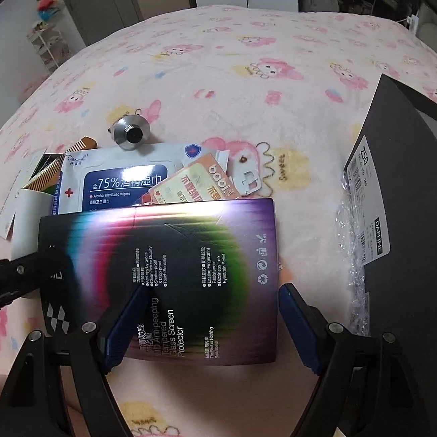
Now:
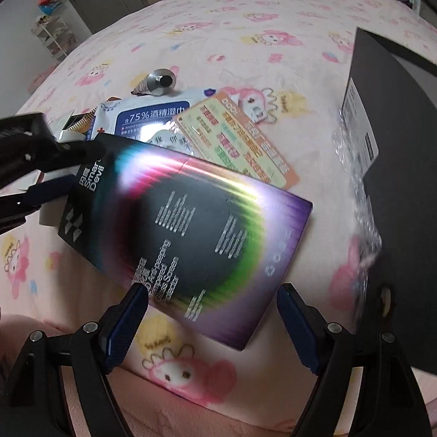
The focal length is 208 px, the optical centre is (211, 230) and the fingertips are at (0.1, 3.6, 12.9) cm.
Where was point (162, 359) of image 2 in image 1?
[149, 432]
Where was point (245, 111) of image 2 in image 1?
[235, 180]
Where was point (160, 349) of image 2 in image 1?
[146, 425]
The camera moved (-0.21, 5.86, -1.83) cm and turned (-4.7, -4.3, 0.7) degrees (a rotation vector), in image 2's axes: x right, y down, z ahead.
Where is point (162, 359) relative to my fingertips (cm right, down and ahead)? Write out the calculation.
Match in image 1: (149, 432)
Lens distortion: too large to triangulate
Depth by eye ≈ 13.9 cm
Right of the camera ≈ -4.0 cm
Down from the camera ≈ 10.3 cm
Offset = (right, down, depth) - fingertips = (-4.0, 10.3, 13.9) - (0.1, 3.6, 12.9) = (-4.1, 6.7, 1.0) cm
Between the fingers? no
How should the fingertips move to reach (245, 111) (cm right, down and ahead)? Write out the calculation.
Match in image 1: (235, 180)
Lens distortion: too large to triangulate
Depth by eye ≈ 17.5 cm
Right of the camera ≈ 3.2 cm
Down from the camera ≈ -11.4 cm
Offset = (right, down, depth) - fingertips = (3.2, -11.4, 17.5) - (0.1, 3.6, 12.9) = (3.1, -15.0, 4.6) cm
Between the fingers? no
